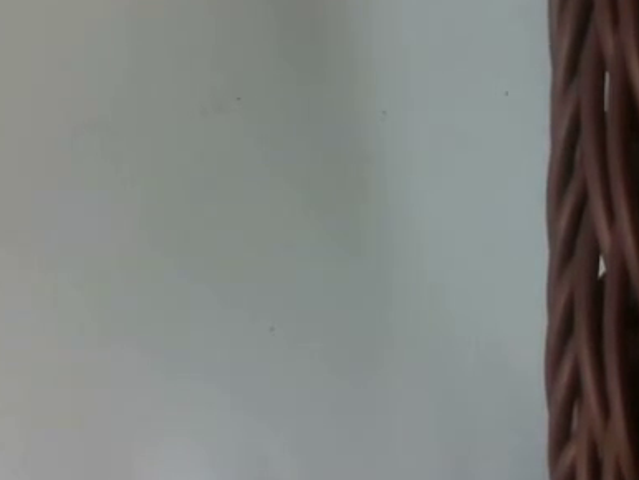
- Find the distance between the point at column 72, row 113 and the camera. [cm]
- 33 cm
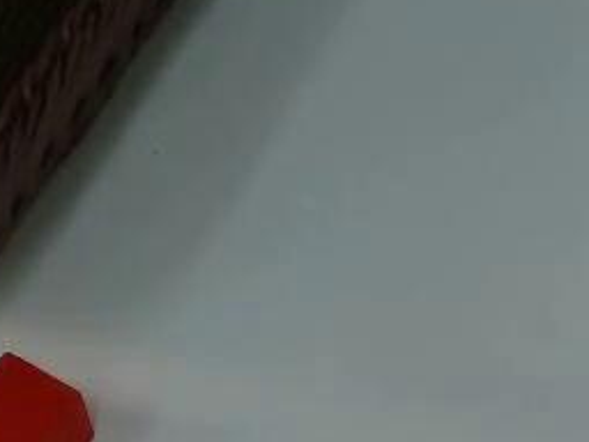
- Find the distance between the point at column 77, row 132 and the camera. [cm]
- 51 cm
